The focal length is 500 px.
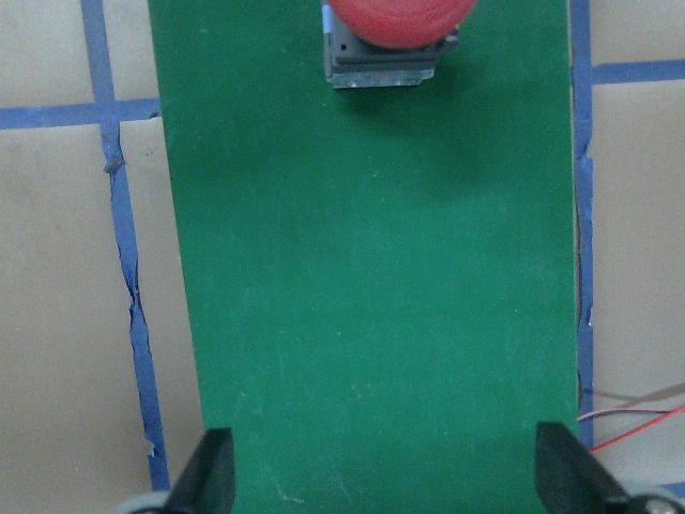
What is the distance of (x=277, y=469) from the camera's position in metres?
0.20

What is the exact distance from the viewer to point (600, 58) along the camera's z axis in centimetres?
25.0

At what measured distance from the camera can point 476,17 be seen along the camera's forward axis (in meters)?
0.18

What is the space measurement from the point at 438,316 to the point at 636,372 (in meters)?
0.15

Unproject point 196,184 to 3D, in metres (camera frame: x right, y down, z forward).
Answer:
(-0.054, -0.026, 0.180)

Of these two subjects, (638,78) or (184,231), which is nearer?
(184,231)

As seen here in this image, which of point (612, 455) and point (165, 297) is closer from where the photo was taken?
point (165, 297)

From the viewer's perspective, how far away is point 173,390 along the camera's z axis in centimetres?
26.8

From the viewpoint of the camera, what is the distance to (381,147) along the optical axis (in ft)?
0.60

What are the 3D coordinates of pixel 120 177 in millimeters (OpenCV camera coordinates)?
(-113, -40, 251)

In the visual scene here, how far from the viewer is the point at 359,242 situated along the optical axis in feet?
0.61

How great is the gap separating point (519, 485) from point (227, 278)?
145mm

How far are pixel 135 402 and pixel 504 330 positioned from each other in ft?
0.65

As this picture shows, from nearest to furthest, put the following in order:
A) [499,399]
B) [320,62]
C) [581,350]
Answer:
[320,62] → [499,399] → [581,350]

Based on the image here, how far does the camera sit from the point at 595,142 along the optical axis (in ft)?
0.84

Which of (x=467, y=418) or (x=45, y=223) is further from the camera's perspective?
(x=45, y=223)

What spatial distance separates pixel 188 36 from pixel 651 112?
8.92 inches

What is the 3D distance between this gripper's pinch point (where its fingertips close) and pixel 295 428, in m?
0.05

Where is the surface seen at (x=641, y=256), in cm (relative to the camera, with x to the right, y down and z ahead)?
(15.8, 0.0, 26.5)

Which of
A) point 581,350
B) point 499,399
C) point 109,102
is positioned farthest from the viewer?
point 581,350

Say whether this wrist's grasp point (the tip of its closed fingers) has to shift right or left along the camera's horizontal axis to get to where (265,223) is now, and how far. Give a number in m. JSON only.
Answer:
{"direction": "left", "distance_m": 0.041}

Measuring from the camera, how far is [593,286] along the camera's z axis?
0.27 metres

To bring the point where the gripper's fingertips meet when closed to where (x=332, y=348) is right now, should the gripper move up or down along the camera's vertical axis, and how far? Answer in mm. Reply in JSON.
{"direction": "up", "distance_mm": 22}

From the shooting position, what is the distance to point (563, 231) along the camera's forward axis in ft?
0.62

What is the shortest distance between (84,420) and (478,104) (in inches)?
9.99

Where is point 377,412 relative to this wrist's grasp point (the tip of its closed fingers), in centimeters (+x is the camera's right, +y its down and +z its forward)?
(0.1, 0.4, 3.7)

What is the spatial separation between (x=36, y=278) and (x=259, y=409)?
14.9cm
